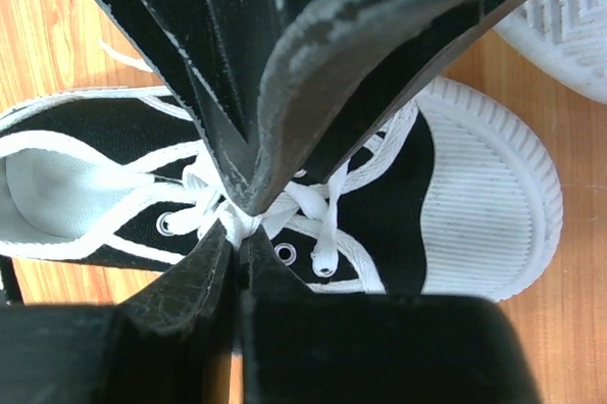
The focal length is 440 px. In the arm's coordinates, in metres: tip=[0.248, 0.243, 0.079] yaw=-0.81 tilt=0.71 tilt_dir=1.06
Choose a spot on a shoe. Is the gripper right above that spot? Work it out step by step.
Shoe: at (82, 183)
Spot straight below the gripper: (279, 187)
Offset right in the picture: about -0.089 m
Offset up in the picture: about 0.004 m
Picture right, in the arm's axes = (cos(yaw), sin(yaw)) = (cos(-0.81), sin(-0.81)) = (0.689, -0.724)
Picture up, in the arm's axes = (-sin(yaw), cos(yaw)) = (0.724, 0.689)
Move = offset right * picture right + offset up * picture up = -0.089 * (0.689, -0.724) + 0.004 * (0.724, 0.689) = (-0.058, 0.067) m
Target = tip + move = (0.248, 0.243) + (-0.058, 0.067) = (0.190, 0.310) m
Distance to move = sqrt((-0.058)^2 + 0.067^2) = 0.089 m
Lined up (within 0.02 m)? 0.089 >= 0.02, so no
